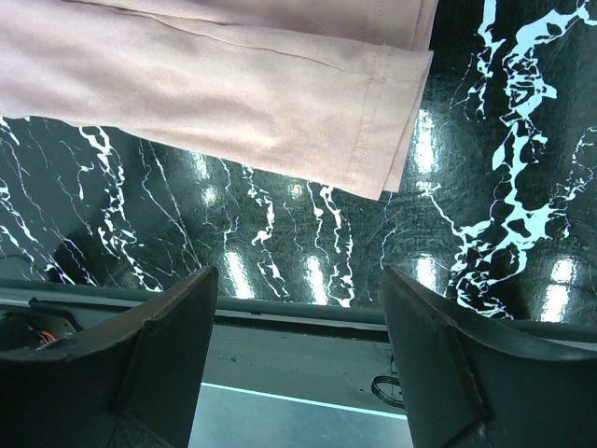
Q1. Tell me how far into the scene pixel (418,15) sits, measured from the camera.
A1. 0.189m

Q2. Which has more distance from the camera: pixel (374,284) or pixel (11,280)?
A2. pixel (11,280)

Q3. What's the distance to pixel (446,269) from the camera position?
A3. 0.278m

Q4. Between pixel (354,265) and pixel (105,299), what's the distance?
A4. 0.315m

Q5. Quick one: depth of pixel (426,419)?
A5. 0.098m

